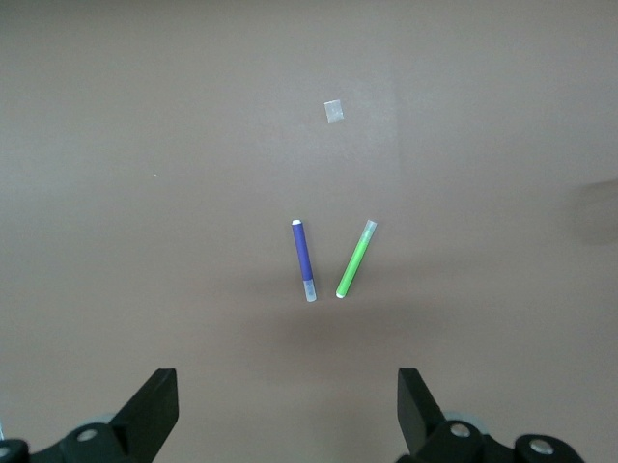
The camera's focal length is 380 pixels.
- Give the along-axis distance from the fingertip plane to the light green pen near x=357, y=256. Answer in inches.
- 16.4 in forward.
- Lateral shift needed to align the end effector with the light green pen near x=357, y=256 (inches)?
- From here, 3.2 in right.
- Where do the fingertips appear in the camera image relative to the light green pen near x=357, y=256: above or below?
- The fingertips appear below the light green pen near x=357, y=256 in the camera image.
